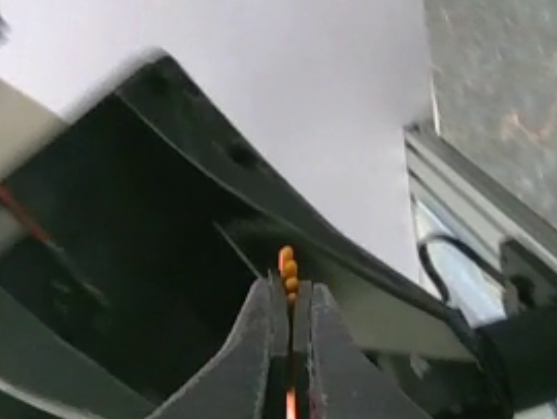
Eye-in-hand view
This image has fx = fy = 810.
Depth-wise, point (27, 77) exceeds point (506, 376) by 19.2 cm.
Depth-wise, point (31, 5) exceeds point (25, 333) by 46.1 cm.
Depth-wise, point (300, 69) exceeds point (502, 271) by 12.2 cm.
Seen from the camera, point (409, 108) lies at a depth of 77.7 cm.
